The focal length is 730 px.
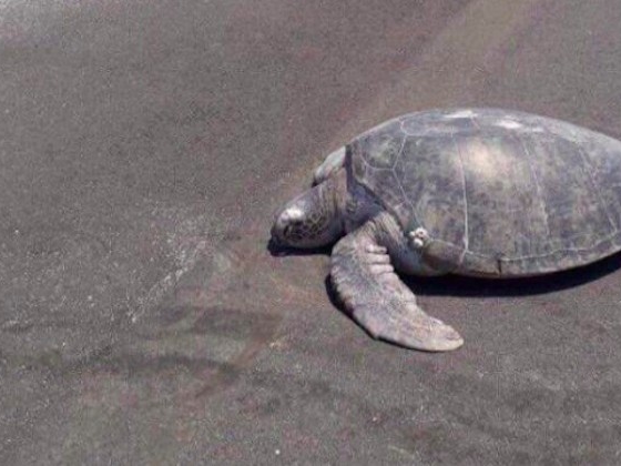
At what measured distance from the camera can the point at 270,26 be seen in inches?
258

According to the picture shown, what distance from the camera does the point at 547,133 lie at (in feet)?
14.0

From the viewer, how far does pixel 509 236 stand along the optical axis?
401cm

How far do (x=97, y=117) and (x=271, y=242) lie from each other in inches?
75.0

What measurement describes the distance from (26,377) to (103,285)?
70 centimetres

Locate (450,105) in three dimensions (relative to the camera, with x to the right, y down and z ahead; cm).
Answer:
(108, -97, 561)

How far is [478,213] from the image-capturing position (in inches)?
159

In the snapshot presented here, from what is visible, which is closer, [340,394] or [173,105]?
[340,394]

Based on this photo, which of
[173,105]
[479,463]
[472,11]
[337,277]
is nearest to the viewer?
[479,463]

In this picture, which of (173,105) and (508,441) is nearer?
(508,441)

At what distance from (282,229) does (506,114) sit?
1.54 m

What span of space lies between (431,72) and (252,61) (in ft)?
4.88

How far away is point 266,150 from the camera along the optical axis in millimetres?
5233

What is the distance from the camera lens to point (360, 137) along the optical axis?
4464 millimetres

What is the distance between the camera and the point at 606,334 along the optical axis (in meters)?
3.90

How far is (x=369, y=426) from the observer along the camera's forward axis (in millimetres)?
3453

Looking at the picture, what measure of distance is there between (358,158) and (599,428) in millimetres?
1946

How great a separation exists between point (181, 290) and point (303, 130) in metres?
1.77

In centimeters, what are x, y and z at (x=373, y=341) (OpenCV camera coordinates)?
(33, 57, 387)

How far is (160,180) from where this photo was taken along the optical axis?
16.3 ft

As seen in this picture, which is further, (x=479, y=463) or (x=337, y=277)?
(x=337, y=277)

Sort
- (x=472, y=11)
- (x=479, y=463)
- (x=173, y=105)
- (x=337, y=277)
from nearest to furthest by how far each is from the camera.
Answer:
1. (x=479, y=463)
2. (x=337, y=277)
3. (x=173, y=105)
4. (x=472, y=11)

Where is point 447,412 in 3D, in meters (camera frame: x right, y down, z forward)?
(0.66, 0.86, 3.51)
